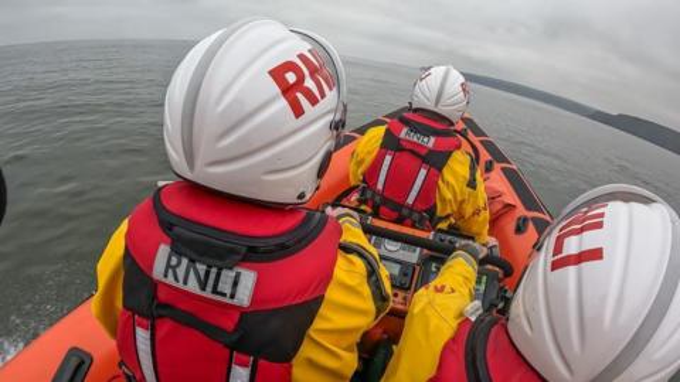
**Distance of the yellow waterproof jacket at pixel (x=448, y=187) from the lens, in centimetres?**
199.3 centimetres

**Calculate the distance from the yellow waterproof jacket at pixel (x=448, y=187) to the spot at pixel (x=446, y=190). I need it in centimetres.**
1.3 centimetres

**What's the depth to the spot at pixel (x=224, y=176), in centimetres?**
89.1 centimetres

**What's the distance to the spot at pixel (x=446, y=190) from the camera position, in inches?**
78.4 inches

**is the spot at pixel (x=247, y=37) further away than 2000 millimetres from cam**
No

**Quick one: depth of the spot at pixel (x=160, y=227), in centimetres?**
90.6 centimetres

